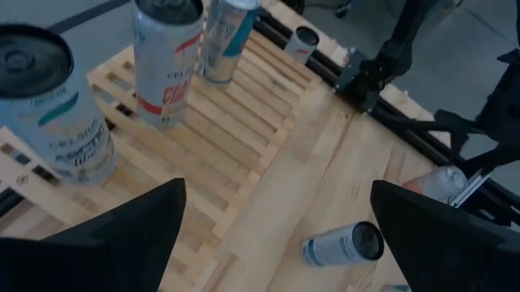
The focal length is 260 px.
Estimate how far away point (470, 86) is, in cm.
284.7
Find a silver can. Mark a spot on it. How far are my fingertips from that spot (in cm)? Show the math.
Where the fingertips would meet: at (286, 194), depth ≈ 11.0 cm
Silver can: at (351, 244), depth ≈ 36.4 cm
Forward = object depth − fingertip depth = 36.4 − 11.0 = 25.4 cm
Right of the fingertips ≈ 11.4 cm
Down from the fingertips ≈ 11.5 cm
Straight-line distance = √(forward² + right² + down²) = √(25.4² + 11.4² + 11.5²) = 30.1 cm
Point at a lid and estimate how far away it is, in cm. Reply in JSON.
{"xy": [35, 52], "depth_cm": 15.4}
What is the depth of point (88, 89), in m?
0.181
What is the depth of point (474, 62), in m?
3.151
